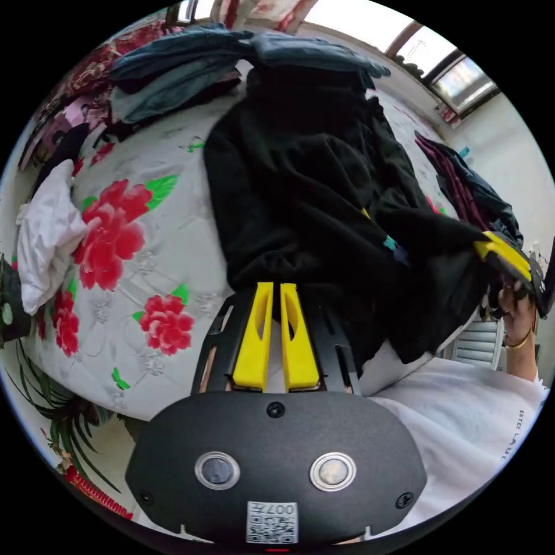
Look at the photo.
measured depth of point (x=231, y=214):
0.21 m
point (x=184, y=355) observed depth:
0.18 m
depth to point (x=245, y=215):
0.21 m
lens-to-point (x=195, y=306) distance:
0.20 m
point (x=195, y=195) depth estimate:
0.22 m
